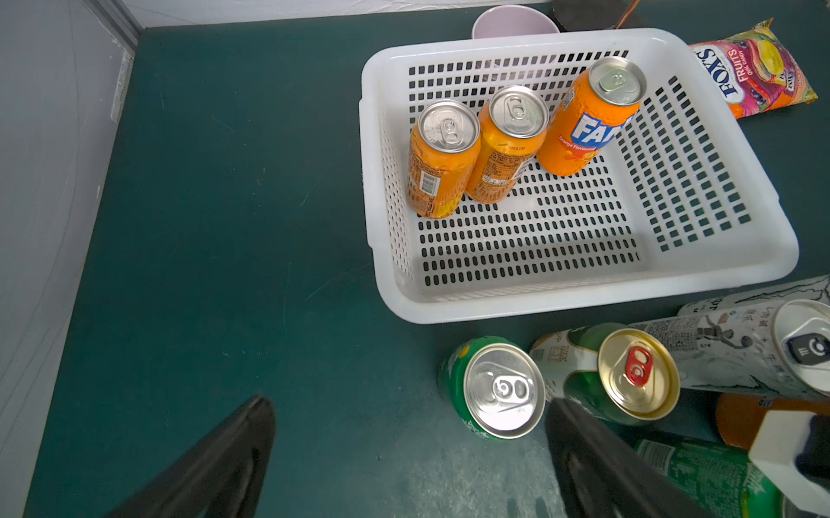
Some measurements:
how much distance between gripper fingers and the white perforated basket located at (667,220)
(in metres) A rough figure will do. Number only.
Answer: 0.37
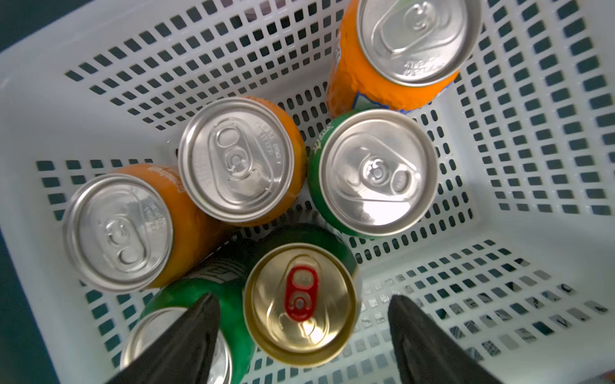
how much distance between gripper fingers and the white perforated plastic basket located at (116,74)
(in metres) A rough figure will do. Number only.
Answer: 0.18
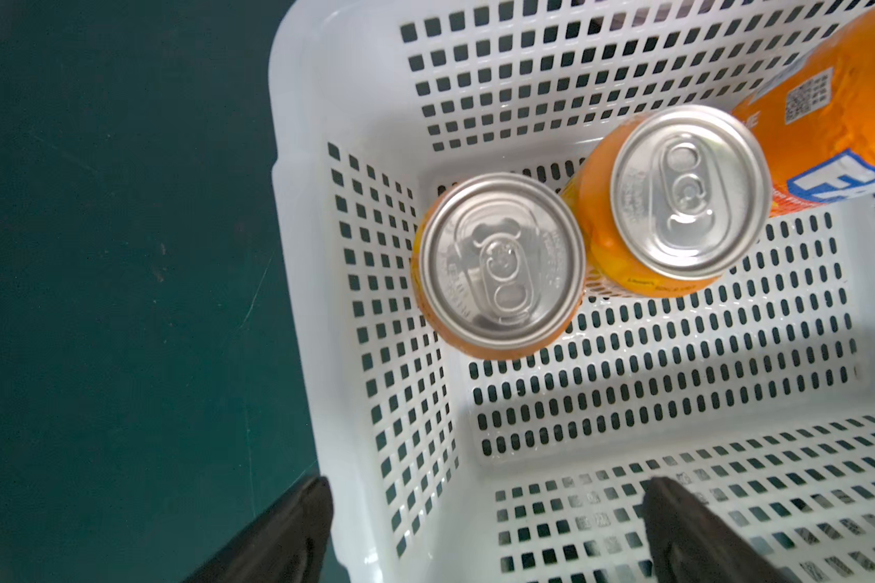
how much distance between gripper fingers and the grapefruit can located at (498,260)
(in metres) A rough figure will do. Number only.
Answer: 0.07
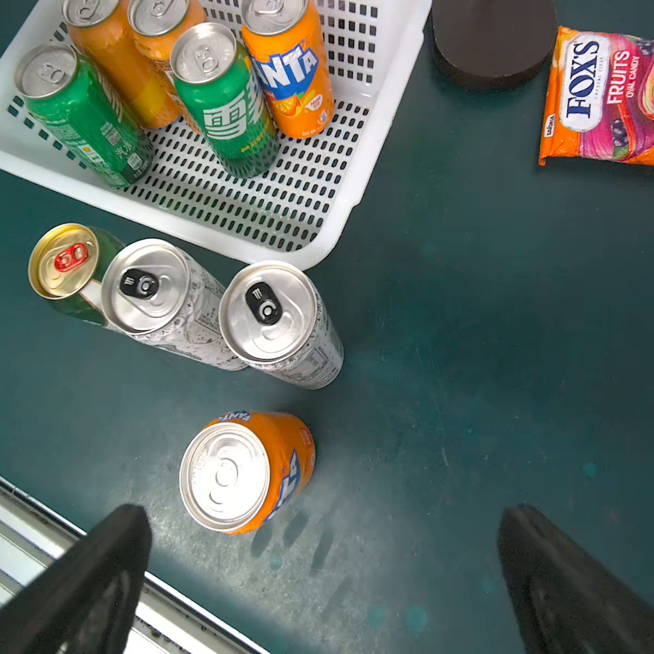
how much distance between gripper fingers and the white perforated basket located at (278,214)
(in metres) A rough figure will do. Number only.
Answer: 0.32
